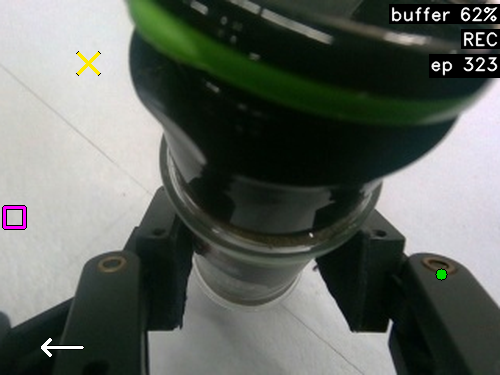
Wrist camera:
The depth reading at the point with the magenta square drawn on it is 158mm.
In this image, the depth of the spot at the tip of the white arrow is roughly 55mm.
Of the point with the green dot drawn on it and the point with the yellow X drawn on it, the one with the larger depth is the point with the yellow X drawn on it.
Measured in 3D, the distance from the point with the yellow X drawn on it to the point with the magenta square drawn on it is 109mm.
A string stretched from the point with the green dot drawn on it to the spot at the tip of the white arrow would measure 73mm.
